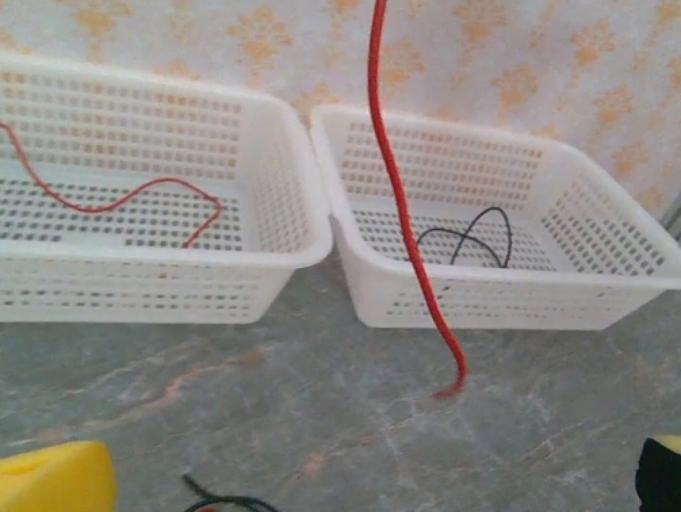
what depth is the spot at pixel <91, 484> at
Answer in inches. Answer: 3.6 in
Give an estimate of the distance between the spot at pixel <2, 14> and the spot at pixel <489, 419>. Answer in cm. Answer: 52.7 cm
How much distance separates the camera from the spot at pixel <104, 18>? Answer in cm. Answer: 47.9 cm
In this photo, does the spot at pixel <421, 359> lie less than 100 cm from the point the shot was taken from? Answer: yes
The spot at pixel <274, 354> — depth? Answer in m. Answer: 0.425 m
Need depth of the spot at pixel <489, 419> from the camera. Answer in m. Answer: 0.424 m
